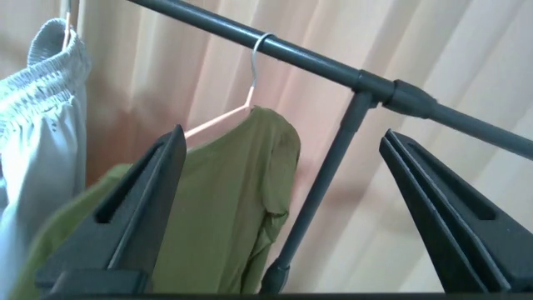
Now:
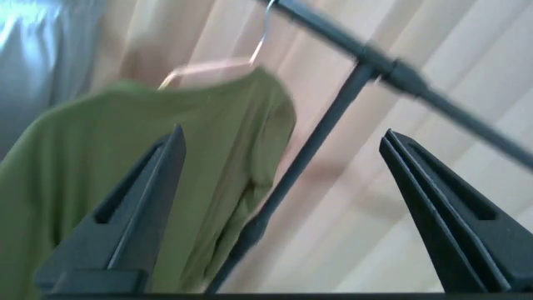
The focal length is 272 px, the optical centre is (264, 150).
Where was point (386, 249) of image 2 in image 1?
[425, 270]
